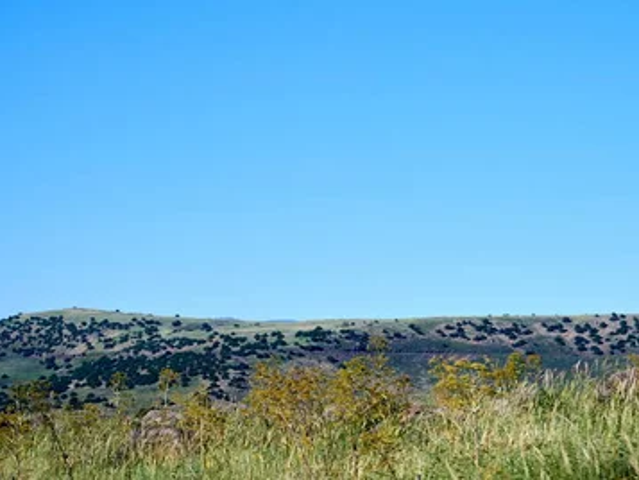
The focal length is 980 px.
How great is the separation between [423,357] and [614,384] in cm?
6269

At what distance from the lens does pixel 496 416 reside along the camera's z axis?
39.4ft

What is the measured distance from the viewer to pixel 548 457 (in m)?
8.74

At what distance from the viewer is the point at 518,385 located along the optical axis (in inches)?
529

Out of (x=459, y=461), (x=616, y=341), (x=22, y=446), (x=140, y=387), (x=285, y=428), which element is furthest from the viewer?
(x=616, y=341)

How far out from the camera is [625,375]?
13958mm

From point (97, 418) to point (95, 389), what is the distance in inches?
1956

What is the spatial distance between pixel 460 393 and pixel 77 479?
531 centimetres

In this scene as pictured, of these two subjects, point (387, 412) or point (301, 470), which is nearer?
point (301, 470)

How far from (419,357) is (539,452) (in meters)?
68.4

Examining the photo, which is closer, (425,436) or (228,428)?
(425,436)

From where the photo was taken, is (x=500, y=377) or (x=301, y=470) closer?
(x=301, y=470)

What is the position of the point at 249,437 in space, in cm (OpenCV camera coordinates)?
(-105, 300, 1498)

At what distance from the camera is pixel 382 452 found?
1116cm

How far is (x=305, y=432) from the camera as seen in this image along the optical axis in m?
12.1

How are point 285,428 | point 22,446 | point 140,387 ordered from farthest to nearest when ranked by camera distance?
1. point 140,387
2. point 22,446
3. point 285,428

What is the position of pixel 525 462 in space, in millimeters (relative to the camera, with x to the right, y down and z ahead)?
(1790, 1939, 8463)

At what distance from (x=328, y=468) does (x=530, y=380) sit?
19.1 ft

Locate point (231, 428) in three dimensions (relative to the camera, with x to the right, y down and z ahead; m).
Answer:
(-1.39, 2.99, 15.70)

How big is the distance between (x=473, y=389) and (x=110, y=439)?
19.7ft

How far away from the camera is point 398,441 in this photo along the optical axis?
11294mm

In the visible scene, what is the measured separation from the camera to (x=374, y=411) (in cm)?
1356

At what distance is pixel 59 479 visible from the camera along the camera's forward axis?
1407 cm
